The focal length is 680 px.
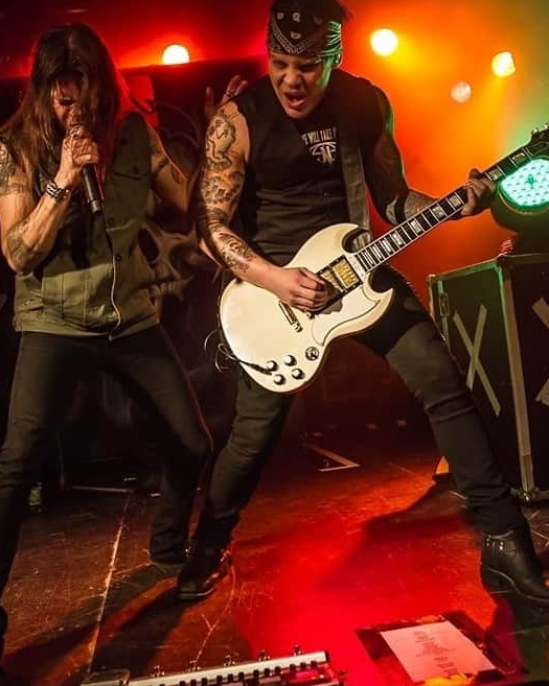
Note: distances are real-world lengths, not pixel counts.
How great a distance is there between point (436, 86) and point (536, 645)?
226 inches

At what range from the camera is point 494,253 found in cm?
653

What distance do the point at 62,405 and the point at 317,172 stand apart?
3.90 feet

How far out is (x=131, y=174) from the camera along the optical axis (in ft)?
7.74

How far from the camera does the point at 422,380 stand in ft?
7.30

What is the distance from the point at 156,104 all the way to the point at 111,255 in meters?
3.59

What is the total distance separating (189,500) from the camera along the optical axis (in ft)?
8.74

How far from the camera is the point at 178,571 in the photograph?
275cm

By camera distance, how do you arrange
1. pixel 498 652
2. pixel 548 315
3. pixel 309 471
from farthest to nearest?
pixel 309 471
pixel 548 315
pixel 498 652

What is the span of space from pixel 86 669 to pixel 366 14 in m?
6.04

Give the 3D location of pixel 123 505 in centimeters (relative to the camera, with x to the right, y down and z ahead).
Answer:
(-92, 100, 408)

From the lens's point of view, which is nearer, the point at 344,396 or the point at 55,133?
the point at 55,133

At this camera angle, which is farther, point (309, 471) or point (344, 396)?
point (344, 396)

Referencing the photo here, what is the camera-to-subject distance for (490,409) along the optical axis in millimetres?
3475

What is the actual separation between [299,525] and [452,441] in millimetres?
1233

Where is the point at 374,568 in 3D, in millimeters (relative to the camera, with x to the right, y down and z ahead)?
(375, 845, 2517)

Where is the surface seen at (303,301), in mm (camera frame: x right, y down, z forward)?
(97, -138, 2257)

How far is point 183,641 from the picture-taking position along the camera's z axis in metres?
2.08

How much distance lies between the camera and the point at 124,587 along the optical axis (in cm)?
264

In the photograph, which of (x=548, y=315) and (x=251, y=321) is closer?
(x=251, y=321)

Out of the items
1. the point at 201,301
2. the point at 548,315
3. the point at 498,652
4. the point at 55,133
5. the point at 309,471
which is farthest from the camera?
the point at 201,301

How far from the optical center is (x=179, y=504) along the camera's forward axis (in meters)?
2.67

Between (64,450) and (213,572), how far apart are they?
273cm
